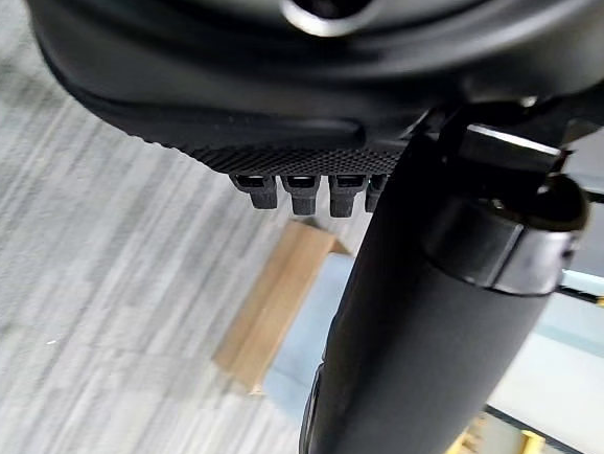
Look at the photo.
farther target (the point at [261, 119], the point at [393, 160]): The point at [393, 160].
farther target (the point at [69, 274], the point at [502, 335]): The point at [69, 274].
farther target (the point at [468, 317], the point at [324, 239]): The point at [324, 239].
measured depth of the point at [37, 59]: 52.6 centimeters.
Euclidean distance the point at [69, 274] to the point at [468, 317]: 76.0 centimeters.
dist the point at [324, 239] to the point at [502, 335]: 85.5 centimeters.
